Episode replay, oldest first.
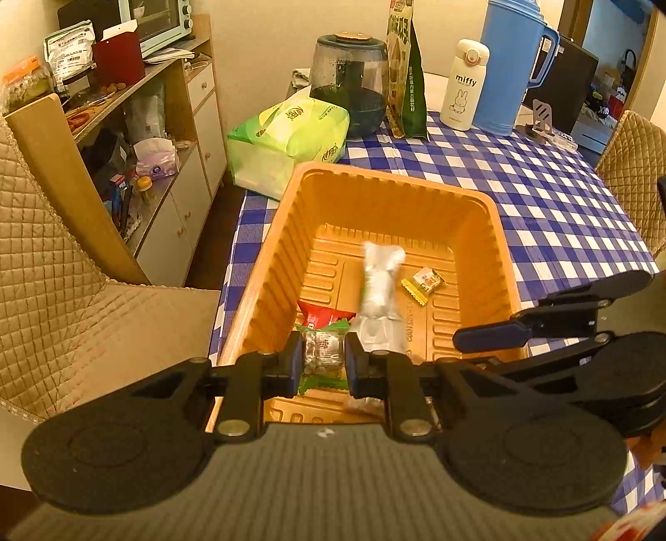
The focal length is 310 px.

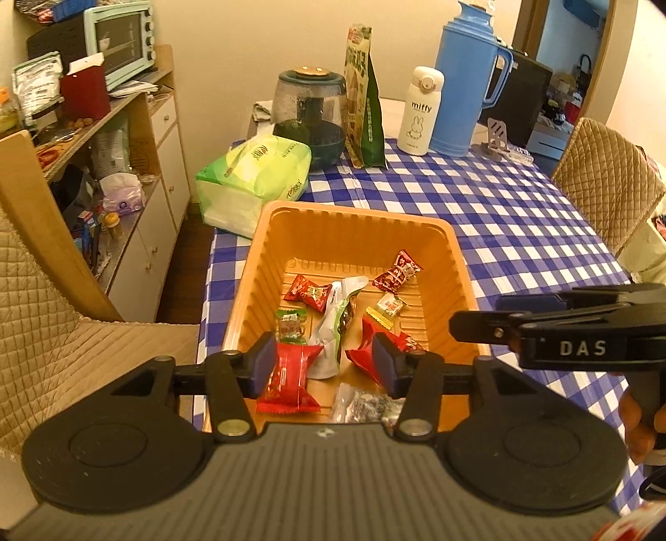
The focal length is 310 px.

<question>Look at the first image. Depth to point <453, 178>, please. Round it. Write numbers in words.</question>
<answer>forty-two centimetres</answer>
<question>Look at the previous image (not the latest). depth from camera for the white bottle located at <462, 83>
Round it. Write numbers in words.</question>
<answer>forty-six centimetres</answer>
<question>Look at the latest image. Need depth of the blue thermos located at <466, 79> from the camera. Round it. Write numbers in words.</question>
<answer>fifty-one centimetres</answer>
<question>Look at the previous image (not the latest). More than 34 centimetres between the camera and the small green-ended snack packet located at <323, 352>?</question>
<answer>no</answer>
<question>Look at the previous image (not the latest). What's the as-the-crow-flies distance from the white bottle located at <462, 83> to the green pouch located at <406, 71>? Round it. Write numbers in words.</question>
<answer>fourteen centimetres</answer>
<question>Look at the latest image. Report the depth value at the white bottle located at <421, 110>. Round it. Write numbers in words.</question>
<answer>fifty-three centimetres</answer>
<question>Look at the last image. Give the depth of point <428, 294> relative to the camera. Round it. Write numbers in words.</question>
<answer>thirty-three centimetres</answer>
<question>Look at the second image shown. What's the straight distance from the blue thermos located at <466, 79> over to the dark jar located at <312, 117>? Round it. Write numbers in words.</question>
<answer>thirty-six centimetres</answer>
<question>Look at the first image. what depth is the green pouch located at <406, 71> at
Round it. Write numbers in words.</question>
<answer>forty centimetres</answer>
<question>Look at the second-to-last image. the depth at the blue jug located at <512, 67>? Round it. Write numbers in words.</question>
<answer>forty-four centimetres</answer>
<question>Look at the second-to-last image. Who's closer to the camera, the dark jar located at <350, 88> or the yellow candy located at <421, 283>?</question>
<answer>the yellow candy</answer>
